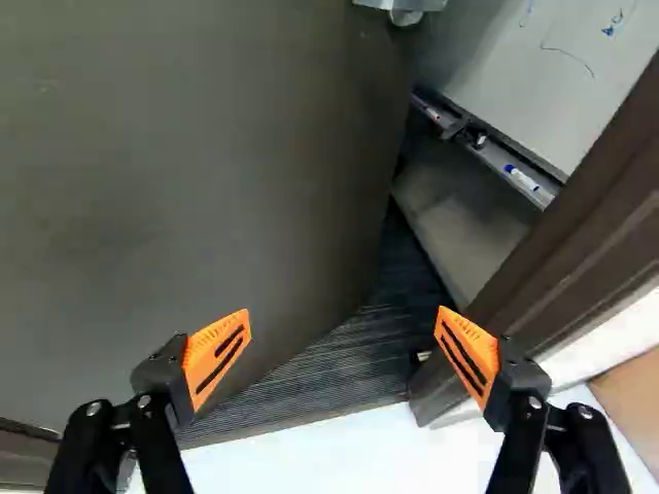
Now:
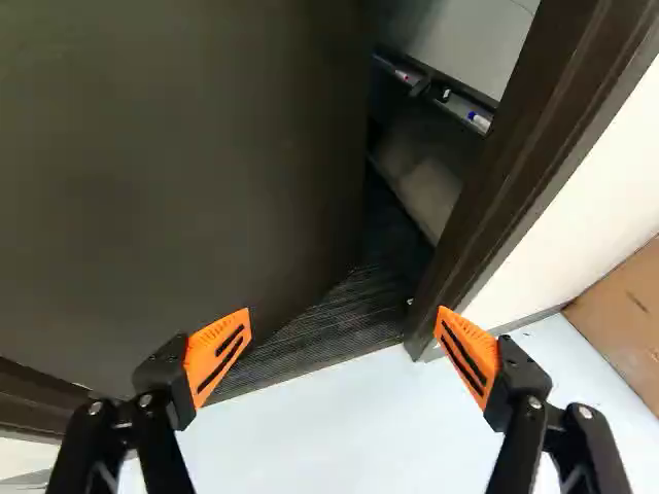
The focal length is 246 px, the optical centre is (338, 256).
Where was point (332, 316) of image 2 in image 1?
[333, 359]
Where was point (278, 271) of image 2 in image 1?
[282, 311]
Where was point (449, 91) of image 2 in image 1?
[485, 138]
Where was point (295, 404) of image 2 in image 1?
[282, 460]
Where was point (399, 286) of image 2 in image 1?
[408, 334]
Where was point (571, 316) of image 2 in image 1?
[598, 390]
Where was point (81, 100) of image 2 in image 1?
[74, 141]
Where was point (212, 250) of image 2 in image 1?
[212, 294]
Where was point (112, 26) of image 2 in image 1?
[117, 61]
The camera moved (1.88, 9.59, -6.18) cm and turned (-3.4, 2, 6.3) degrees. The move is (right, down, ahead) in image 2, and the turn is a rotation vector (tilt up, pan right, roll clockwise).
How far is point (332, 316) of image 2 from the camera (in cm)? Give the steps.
Match in image 1: (333, 359)
Lens distortion: small
Without the rotation = (333, 359) rotated by (3.4, -2, -6.3) degrees = (335, 343)
Disparity in y = 343 - 316 = 27 px
Pixels from centre = 343 - 256 = 87 px
Depth = (focal length × move down - pixels from centre × move ahead) / disparity = (246 × 9.59 - 87 × (-6.18)) / 27 = (2359.14 - (-537.66)) / 27 = 2896.8 / 27 = 107.3 cm
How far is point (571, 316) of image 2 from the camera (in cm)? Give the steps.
Match in image 1: (598, 390)
Lens distortion: too large to triangulate
Estimated depth ≈ 104.3 cm
